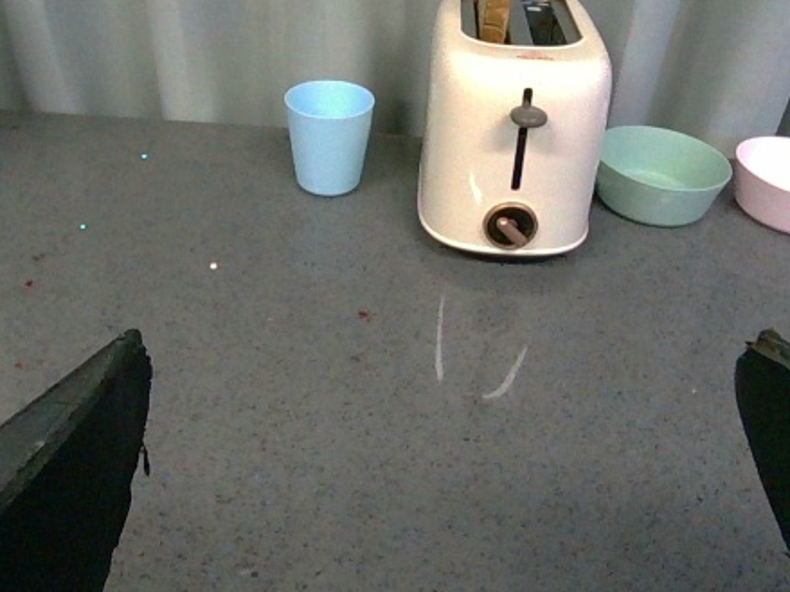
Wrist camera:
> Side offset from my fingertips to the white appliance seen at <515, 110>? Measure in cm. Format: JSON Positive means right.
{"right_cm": 8.2}
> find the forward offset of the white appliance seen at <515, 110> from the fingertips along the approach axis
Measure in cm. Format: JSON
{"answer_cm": 36.2}
